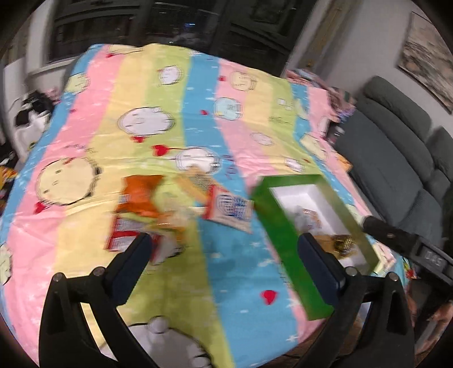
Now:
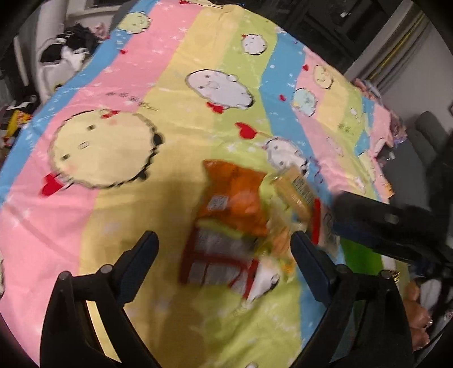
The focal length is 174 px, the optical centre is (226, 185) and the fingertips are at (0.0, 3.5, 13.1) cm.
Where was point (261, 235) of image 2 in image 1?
[155, 216]
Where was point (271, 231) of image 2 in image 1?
[161, 213]
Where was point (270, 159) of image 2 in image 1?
[179, 165]
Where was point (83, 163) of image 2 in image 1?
[56, 193]
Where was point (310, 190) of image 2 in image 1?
[210, 181]
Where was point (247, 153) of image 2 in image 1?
[157, 165]
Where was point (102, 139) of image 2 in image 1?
[65, 177]
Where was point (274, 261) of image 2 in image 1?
[171, 235]
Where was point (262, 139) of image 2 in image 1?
[174, 153]
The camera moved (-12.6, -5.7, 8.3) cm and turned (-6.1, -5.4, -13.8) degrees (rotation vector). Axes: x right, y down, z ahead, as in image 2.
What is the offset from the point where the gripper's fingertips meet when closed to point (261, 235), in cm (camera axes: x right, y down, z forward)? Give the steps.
Same point in image 1: (155, 216)
Lens distortion: too large to triangulate
Depth by eye ≈ 17.6 cm
Right of the camera ≈ 3.7 cm
Down from the camera ≈ 5.3 cm
Offset = (right, down, depth) − fingertips = (3.7, 5.3, 17.6) − (0.0, 3.5, 13.1) = (3.7, 1.8, 4.5) cm
Between the fingers? no
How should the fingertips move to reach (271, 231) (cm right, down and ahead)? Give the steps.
Same point in image 1: (161, 213)
Lens distortion: too large to triangulate
Depth by eye ≈ 17.6 cm
Right of the camera ≈ 4.8 cm
Down from the camera ≈ 5.0 cm
Offset = (right, down, depth) − fingertips = (4.8, 5.0, 17.6) − (0.0, 3.5, 13.1) = (4.8, 1.5, 4.5) cm
Between the fingers? no
